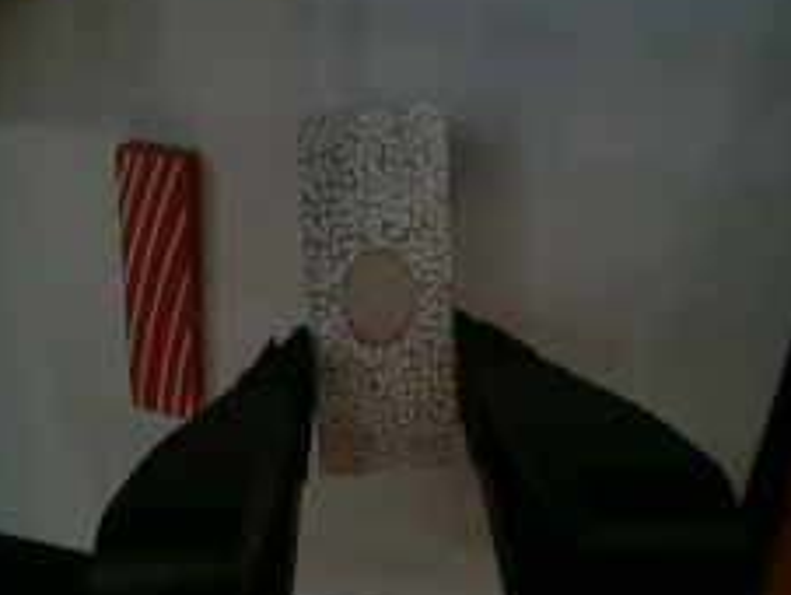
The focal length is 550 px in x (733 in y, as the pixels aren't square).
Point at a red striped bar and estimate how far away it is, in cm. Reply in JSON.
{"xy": [159, 271], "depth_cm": 19.6}
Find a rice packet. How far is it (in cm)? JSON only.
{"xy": [372, 285], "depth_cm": 13.2}
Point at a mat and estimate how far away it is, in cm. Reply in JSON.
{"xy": [603, 222], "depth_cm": 17.1}
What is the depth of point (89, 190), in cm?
20.5
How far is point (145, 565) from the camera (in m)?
0.070
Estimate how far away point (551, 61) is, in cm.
16.2
